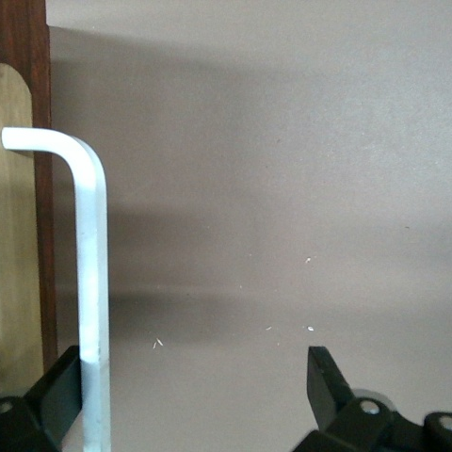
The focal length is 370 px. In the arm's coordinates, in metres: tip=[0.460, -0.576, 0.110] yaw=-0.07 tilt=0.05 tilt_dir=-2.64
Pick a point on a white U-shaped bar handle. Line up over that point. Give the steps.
White U-shaped bar handle: pixel (74, 151)
Spot straight below the gripper: (216, 292)
Error right in the image ≈ -0.034 m
Error up in the image ≈ 0.094 m
Image right, in the arm's axes = (cos(yaw), sin(yaw)) = (cos(-0.07), sin(-0.07)) = (0.998, -0.070)
Image up, in the arm's axes = (-sin(yaw), cos(yaw)) = (0.070, 0.998)
Move = error right × image right + error up × image up = -0.034 × (0.998, -0.070) + 0.094 × (0.070, 0.998) = (-0.027, 0.096) m
Target = tip + move = (0.460, -0.576) + (-0.027, 0.096) = (0.433, -0.480) m
Length of the move = √((-0.027)² + 0.096²) = 0.100 m
Lined up to begin with (within 0.02 m)? 0.100 ≥ 0.02, so no
